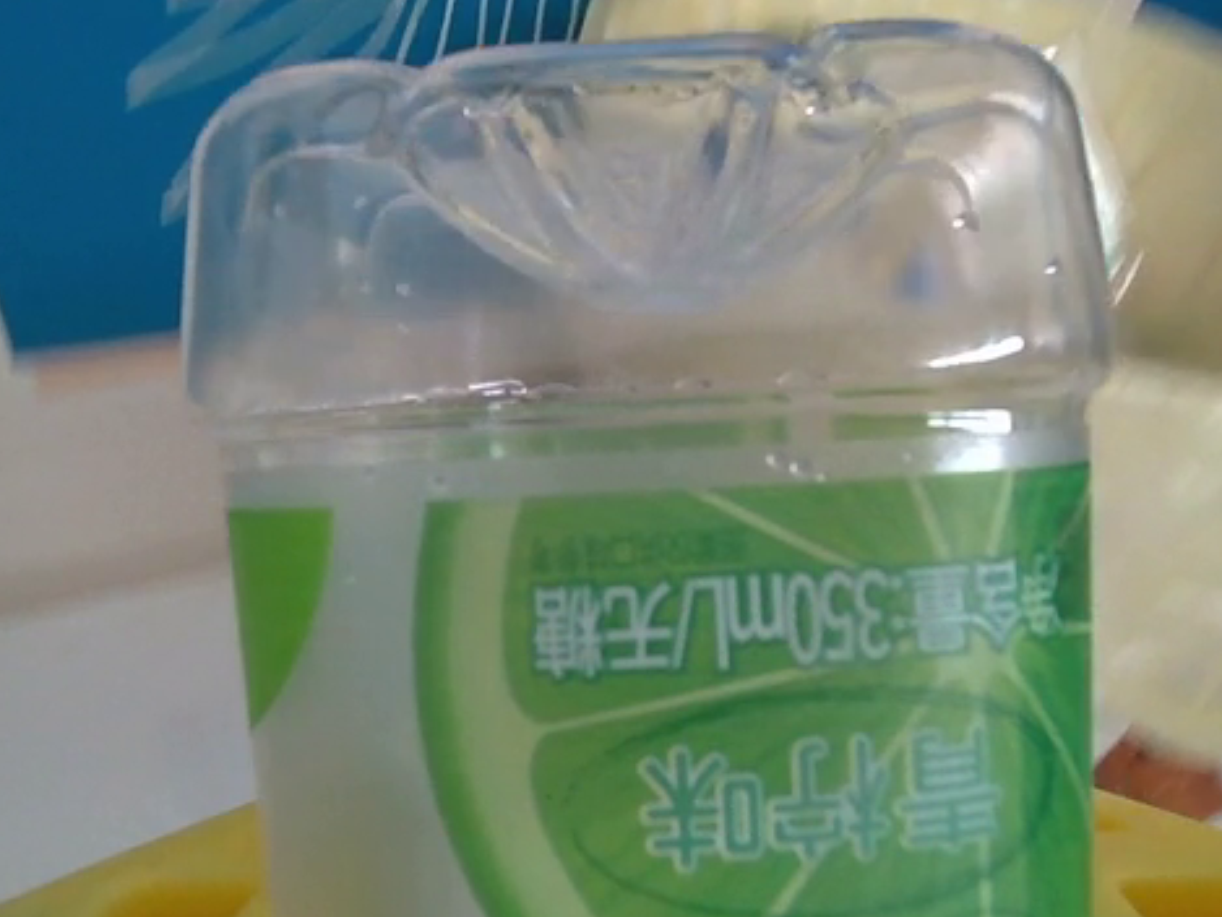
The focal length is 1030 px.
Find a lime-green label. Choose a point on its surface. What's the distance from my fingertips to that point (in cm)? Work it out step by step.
Where the fingertips would meet: at (706, 820), depth ≈ 9.4 cm
Lime-green label: at (759, 751), depth ≈ 5.4 cm
Forward = object depth − fingertip depth = 5.4 − 9.4 = -4.0 cm
Right of the fingertips ≈ 0.2 cm
Down from the fingertips ≈ -1.8 cm
Total distance = √(forward² + right² + down²) = √((-4.0)² + 0.2² + (-1.8)²) = 4.4 cm
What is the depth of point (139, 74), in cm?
34.4
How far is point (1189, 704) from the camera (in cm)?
26.4
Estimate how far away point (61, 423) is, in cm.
41.5
